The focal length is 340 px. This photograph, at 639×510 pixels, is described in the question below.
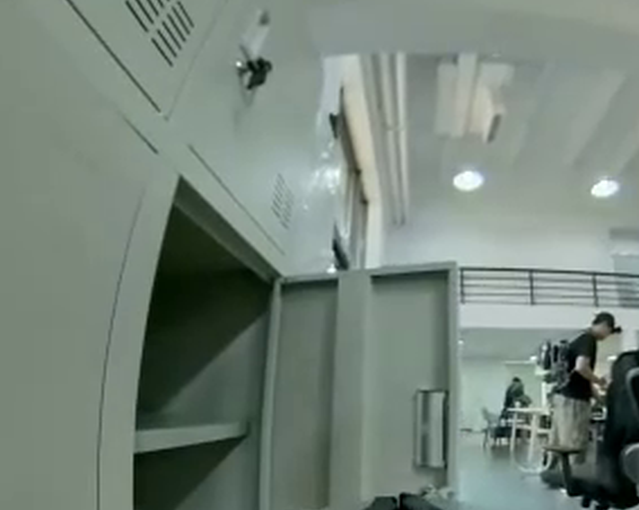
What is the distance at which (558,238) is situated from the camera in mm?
5652

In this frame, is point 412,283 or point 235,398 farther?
point 235,398

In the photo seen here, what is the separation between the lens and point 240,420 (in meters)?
0.459

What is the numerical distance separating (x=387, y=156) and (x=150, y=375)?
547.9 cm

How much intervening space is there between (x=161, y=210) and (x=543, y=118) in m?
5.625

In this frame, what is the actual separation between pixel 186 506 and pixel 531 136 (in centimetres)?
593.8

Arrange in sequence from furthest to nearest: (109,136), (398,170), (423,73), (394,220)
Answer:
(394,220), (398,170), (423,73), (109,136)

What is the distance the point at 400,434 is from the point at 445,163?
19.728 feet

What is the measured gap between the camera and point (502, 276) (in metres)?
5.719

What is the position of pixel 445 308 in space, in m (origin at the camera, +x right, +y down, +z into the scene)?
(0.147, 0.059, 0.377)

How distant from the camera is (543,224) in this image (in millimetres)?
5845

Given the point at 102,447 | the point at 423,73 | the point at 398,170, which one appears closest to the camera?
the point at 102,447

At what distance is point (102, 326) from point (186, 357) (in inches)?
14.79

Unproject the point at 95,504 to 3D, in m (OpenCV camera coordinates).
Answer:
(-0.145, 0.141, 0.161)

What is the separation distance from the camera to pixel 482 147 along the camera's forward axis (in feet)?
16.941

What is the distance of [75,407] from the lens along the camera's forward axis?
0.554 feet

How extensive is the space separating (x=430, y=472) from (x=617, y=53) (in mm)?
1785

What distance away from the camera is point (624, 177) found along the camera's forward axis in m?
4.570

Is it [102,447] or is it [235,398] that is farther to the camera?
[235,398]

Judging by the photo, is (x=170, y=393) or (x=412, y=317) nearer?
(x=412, y=317)

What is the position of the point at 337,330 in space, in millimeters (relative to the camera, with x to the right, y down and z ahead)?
(22, 96, 428)

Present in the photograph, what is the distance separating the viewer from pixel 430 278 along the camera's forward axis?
40.0 cm

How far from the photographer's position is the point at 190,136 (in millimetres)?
301
